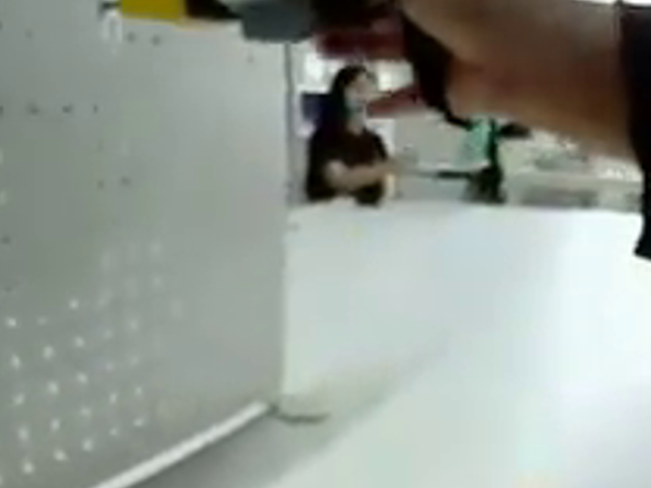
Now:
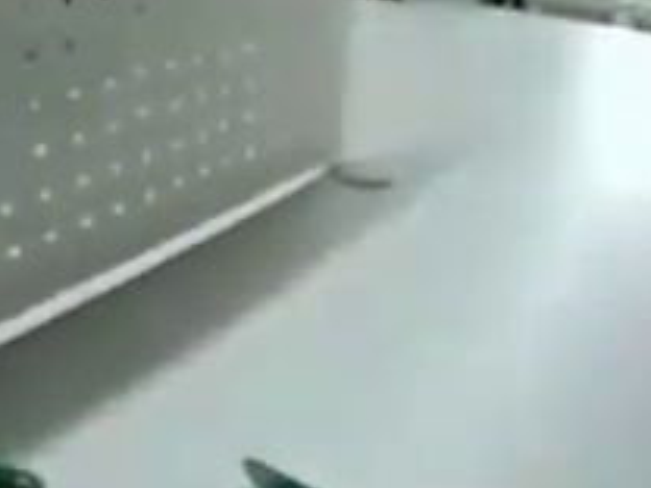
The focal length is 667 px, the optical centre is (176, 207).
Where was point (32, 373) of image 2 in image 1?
out of view
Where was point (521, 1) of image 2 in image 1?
[497, 194]
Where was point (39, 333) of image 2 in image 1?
out of view
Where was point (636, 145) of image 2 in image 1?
[582, 347]
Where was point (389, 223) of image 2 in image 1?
[317, 457]
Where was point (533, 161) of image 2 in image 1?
[471, 380]
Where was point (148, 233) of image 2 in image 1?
[88, 475]
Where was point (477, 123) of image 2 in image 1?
[423, 344]
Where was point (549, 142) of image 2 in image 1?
[492, 357]
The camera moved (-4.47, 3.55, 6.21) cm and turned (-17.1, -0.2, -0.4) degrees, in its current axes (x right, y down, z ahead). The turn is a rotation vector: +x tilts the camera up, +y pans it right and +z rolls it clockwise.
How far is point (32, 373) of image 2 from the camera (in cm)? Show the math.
Match in image 1: out of view, so can't triangulate
Depth ≈ 33.2 cm
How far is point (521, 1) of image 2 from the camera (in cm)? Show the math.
Match in image 1: (497, 194)
Lens distortion: too large to triangulate
Depth ≈ 193.5 cm
